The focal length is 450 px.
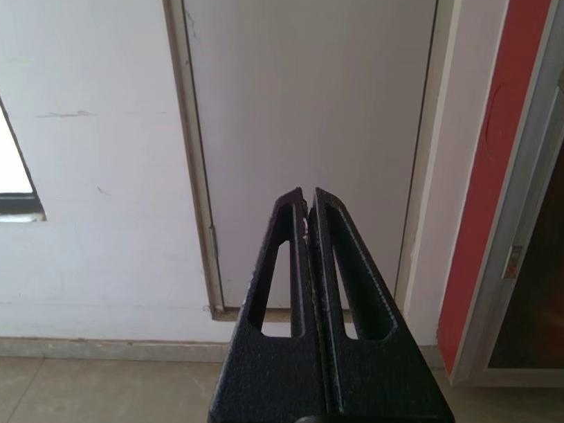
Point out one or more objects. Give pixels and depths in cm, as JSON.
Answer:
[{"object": "tiled floor", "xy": [32, 397], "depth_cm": 138.0}]

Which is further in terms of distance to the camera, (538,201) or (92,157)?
(92,157)

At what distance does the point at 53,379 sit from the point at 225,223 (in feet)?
2.656

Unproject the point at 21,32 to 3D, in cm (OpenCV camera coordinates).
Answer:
(-55.6, -38.2, 94.9)

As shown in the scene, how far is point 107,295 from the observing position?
4.440 ft

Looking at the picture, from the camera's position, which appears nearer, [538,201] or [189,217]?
[538,201]

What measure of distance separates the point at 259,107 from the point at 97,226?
557mm

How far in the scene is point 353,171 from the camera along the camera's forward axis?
1.113m

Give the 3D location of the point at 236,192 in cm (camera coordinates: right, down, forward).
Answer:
(-11.7, -4.8, 116.6)

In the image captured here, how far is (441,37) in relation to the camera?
938 millimetres

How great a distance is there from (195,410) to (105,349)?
0.383 m

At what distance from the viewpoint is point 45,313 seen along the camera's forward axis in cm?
141.7

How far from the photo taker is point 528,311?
3.396 ft

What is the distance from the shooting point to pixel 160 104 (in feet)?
3.336

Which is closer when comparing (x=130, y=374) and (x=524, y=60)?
(x=524, y=60)

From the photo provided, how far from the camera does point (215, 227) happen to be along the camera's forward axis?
1.227m

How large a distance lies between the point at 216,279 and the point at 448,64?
2.720 ft

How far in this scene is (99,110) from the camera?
3.390 ft
